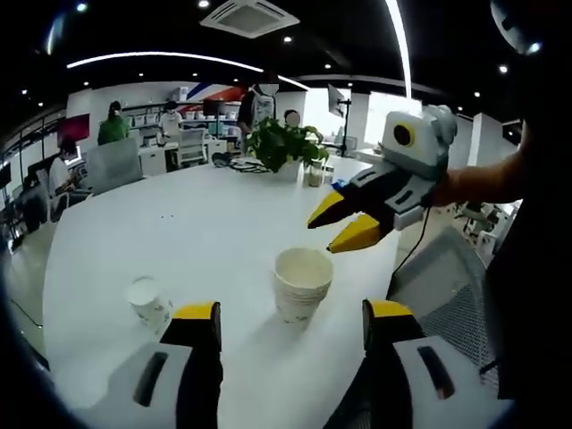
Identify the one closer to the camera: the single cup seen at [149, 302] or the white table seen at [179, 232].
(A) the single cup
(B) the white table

(A)

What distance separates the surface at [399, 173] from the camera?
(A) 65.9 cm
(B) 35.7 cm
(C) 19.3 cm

(C)

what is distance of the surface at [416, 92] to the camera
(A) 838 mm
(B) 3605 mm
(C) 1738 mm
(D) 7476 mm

(B)

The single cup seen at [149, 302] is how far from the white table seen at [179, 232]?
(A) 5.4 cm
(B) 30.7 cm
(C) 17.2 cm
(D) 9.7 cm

(B)

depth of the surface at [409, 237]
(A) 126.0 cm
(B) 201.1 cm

(B)

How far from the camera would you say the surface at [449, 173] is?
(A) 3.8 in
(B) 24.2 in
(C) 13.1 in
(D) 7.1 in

(D)

